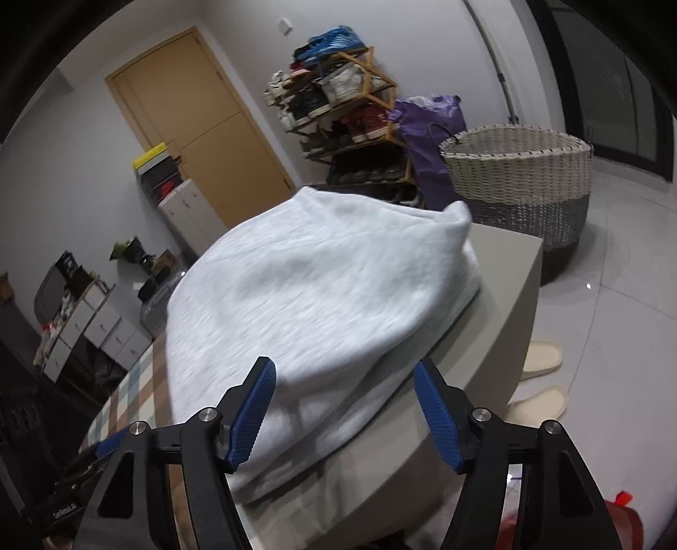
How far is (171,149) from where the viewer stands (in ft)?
4.87

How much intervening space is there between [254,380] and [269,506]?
0.430ft

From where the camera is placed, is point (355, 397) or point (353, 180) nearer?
point (355, 397)

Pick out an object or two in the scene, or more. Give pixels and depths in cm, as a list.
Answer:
- ottoman (504,288): 18.8 cm
- folded grey garment (322,296): 17.3 cm

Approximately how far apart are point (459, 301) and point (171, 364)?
0.24 m

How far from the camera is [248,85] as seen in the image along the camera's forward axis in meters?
1.56

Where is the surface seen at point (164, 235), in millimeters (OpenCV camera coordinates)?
(-1463, -445, 1670)

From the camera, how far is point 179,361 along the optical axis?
0.578ft

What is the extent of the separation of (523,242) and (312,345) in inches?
8.49

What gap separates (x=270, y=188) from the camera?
2.08 metres

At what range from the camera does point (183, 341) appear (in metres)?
0.19

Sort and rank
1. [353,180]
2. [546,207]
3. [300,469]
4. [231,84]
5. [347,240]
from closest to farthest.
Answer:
[300,469], [347,240], [546,207], [353,180], [231,84]

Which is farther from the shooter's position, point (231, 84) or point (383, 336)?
point (231, 84)

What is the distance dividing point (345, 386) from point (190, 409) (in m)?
0.10

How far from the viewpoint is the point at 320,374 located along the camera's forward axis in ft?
0.44

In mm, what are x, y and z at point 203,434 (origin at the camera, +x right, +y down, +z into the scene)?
(-44, 44, 63)

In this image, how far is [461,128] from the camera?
692 millimetres

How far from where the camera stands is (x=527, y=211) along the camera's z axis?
516 millimetres
